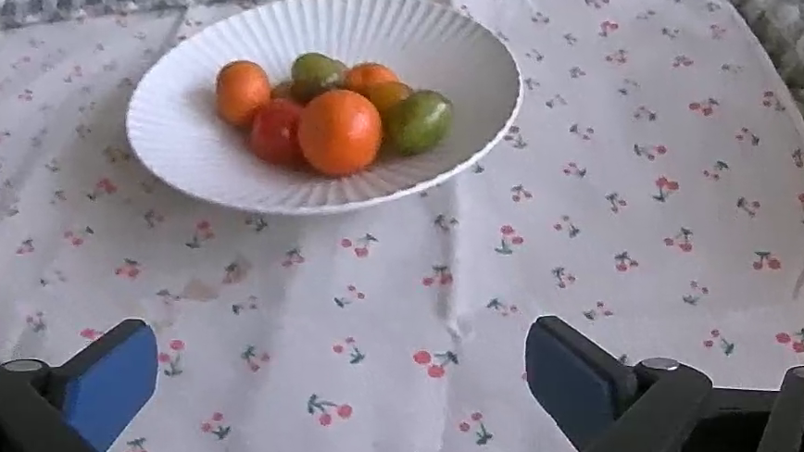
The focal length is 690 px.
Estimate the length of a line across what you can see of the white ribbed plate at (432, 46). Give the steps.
Actual size ≈ 21.1 cm
Opposite edges: (126, 126), (520, 82)
Size in the image = sqrt((520 - 126)^2 + (126 - 82)^2) = 396 px
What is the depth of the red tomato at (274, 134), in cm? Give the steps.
Actual size ≈ 3.4 cm
Opposite edges: (274, 164), (276, 99)
Size in the image = sqrt((276 - 274)^2 + (164 - 99)^2) = 65 px
Depth = focal length * actual size / size in the image = 690 * 3.4 / 65 = 36.1 cm
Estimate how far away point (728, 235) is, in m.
0.292
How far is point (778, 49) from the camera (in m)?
0.371
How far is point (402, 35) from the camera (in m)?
0.431
